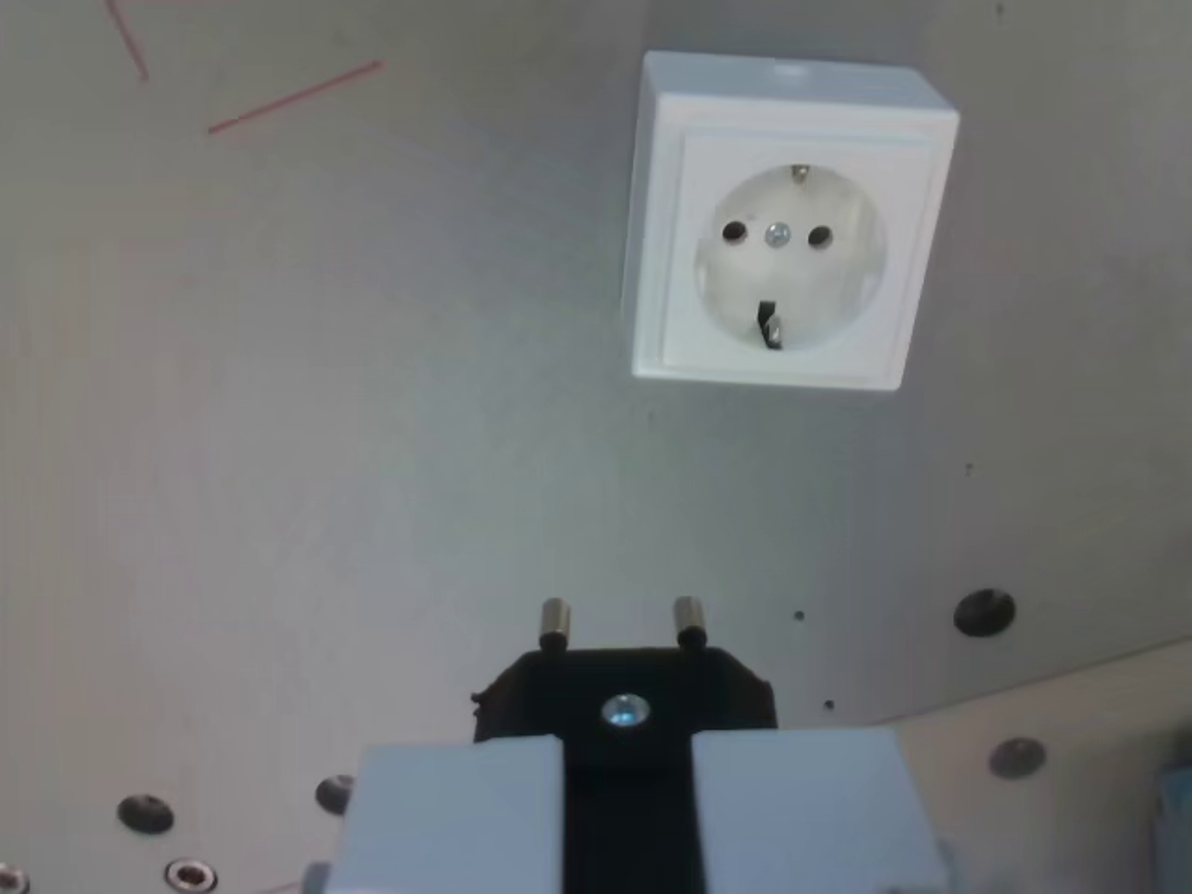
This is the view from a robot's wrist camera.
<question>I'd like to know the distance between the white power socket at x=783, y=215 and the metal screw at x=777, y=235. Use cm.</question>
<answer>0.5 cm</answer>
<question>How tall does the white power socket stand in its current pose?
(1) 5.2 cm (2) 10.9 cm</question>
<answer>1</answer>
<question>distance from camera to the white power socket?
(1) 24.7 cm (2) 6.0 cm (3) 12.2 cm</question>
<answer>1</answer>
